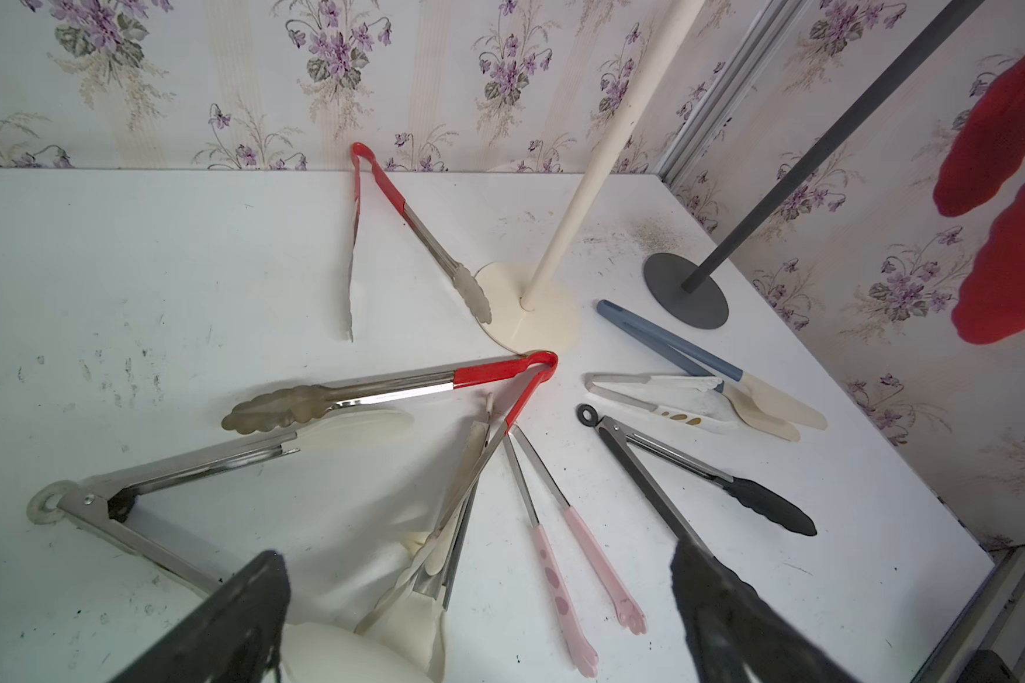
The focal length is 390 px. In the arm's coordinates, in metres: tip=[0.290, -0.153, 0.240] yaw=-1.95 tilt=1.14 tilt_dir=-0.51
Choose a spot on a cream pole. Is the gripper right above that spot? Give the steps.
Cream pole: at (669, 33)
Where the gripper would land: (400, 628)
Error right in the picture ≈ 0.114 m
Error up in the picture ≈ 0.287 m
Picture right, in the arm's axes = (cos(yaw), sin(yaw)) = (cos(-1.95), sin(-1.95)) = (-0.370, -0.929)
Picture up, in the arm's axes = (-sin(yaw), cos(yaw)) = (0.929, -0.370)
Move = error right × picture right + error up × picture up = 0.114 × (-0.370, -0.929) + 0.287 × (0.929, -0.370) = (0.224, -0.212) m
New position = tip + move = (0.290, -0.153) + (0.224, -0.212) = (0.514, -0.365) m
Distance to move = √(0.224² + (-0.212)²) = 0.308 m
Lined up (within 0.02 m)? 0.308 ≥ 0.02, so no
